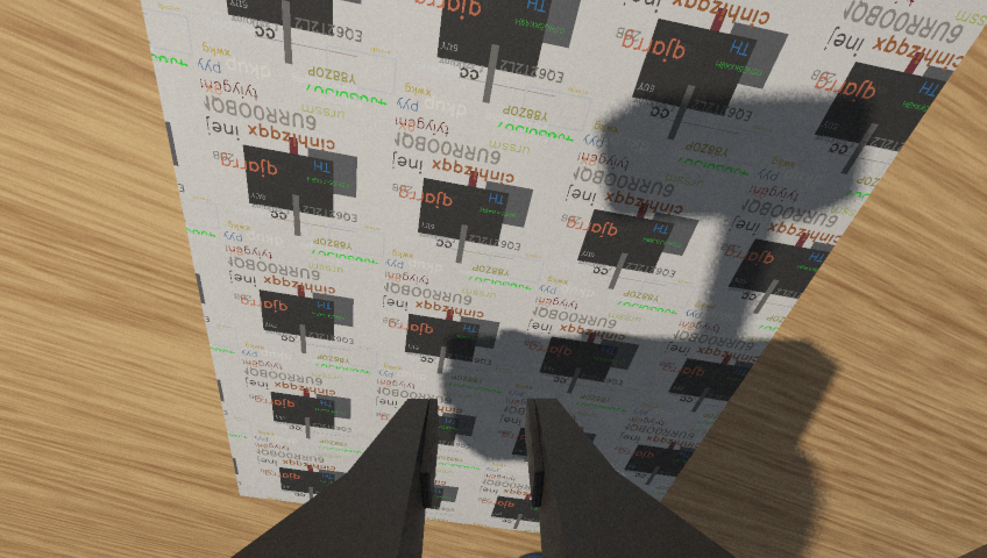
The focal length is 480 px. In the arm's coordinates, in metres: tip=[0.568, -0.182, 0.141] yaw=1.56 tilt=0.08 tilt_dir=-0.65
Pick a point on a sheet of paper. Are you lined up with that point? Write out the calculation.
Sheet of paper: pixel (519, 212)
Going straight down, the gripper lands at: (489, 284)
Gap right in the picture ≈ 0.009 m
Gap up in the picture ≈ 0.028 m
Picture right, in the arm's axes = (cos(yaw), sin(yaw)) = (cos(1.56), sin(1.56)) = (0.011, 1.000)
Picture up, in the arm's axes = (-sin(yaw), cos(yaw)) = (-1.000, 0.011)
Move = gap right × picture right + gap up × picture up = 0.009 × (0.011, 1.000) + 0.028 × (-1.000, 0.011) = (-0.028, 0.009) m
Goal = tip + move = (0.568, -0.182) + (-0.028, 0.009) = (0.540, -0.173) m
Length of the move = √((-0.028)² + 0.009²) = 0.029 m
Lined up (within 0.02 m)? 0.029 ≥ 0.02, so no
